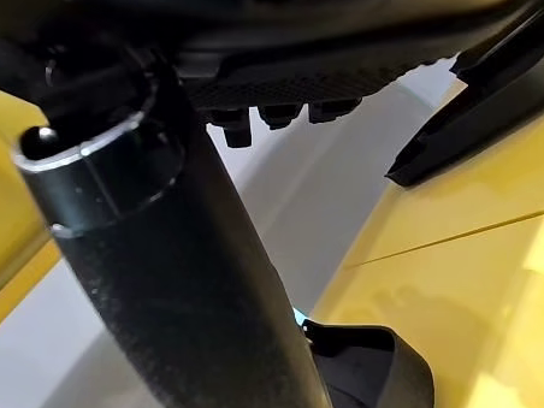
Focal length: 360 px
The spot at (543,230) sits 263 mm from the camera.
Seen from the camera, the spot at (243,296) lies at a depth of 67 mm.
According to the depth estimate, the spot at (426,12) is 58 mm from the camera.
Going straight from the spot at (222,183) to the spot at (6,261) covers 477 mm.
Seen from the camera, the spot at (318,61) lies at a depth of 61 mm.
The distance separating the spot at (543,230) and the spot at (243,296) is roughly 270 mm.
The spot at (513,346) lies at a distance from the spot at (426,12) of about 229 mm.
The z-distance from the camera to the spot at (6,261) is 412 mm.
